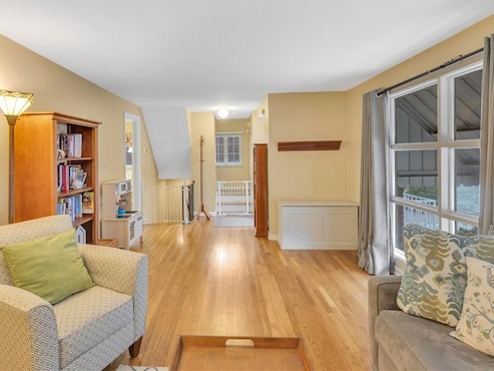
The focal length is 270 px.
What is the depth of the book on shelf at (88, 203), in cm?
293.9
